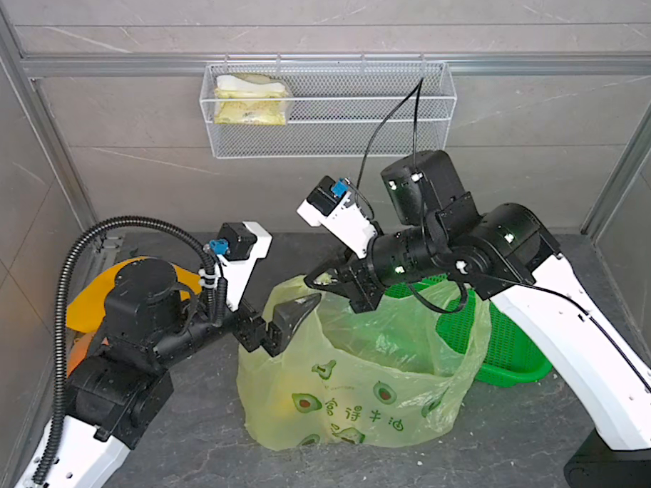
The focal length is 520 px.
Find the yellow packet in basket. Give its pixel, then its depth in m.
(237, 105), 0.882 m
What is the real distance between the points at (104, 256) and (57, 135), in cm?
29.5
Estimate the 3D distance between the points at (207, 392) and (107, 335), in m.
0.507
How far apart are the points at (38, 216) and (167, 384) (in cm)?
70.3
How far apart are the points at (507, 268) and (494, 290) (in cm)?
3.5
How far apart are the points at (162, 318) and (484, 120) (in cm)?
81.2
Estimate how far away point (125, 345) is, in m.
0.496
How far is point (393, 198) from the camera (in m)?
0.528
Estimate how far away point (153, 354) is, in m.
0.493
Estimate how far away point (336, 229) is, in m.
0.574
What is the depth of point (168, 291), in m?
0.480
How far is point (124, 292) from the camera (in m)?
0.471
